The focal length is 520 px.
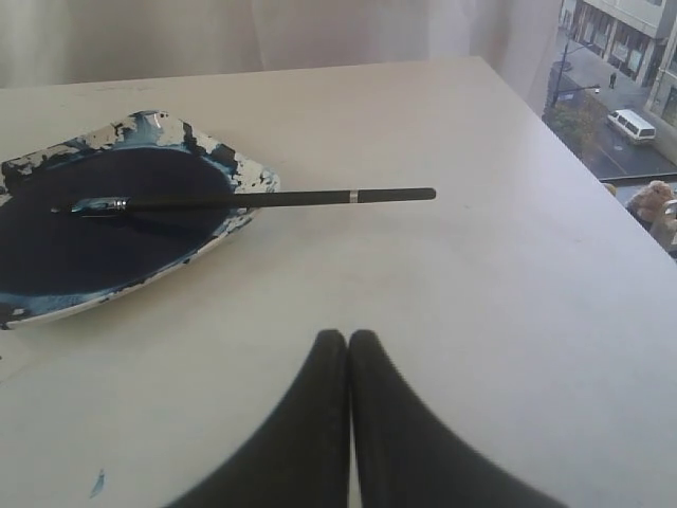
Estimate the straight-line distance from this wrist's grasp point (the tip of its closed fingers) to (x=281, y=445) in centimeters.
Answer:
4.7

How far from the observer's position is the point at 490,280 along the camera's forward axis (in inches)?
14.21

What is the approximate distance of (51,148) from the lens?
50.6 cm

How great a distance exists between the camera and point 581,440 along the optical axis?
0.870 feet

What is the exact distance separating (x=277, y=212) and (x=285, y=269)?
75 mm

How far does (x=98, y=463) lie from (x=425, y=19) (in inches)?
26.90

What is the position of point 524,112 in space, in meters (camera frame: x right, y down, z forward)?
(0.204, -0.131, 0.577)

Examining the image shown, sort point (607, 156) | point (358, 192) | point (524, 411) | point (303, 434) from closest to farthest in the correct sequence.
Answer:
point (303, 434) < point (524, 411) < point (358, 192) < point (607, 156)

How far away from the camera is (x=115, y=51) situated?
2.437 ft

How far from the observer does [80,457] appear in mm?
265

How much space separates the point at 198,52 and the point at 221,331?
1.775 ft

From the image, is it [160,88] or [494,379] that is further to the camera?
[160,88]

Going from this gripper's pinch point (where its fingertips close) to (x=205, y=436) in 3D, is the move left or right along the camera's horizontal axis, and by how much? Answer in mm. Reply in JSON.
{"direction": "left", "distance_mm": 71}

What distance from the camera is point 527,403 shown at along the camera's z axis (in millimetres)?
283

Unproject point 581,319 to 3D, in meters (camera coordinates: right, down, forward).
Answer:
(0.153, 0.055, 0.331)

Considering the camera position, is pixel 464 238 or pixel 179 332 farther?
pixel 464 238

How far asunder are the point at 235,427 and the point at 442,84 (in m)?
0.51

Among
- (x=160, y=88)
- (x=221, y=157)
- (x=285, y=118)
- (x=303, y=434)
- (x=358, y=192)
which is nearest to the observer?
(x=303, y=434)

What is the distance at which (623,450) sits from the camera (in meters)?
0.26

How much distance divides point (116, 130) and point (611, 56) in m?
2.48

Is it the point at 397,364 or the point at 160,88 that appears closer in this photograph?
the point at 397,364

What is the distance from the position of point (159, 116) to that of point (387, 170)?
9.25 inches

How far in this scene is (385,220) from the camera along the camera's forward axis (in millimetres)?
423

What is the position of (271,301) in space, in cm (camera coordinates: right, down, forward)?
(-4.6, 4.7, 35.2)

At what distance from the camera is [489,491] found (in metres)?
0.06

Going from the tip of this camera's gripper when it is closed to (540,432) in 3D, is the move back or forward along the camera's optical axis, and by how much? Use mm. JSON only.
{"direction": "forward", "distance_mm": 149}

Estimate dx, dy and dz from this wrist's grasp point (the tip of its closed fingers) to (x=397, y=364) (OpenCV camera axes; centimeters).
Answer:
(3.3, 4.4, 18.6)
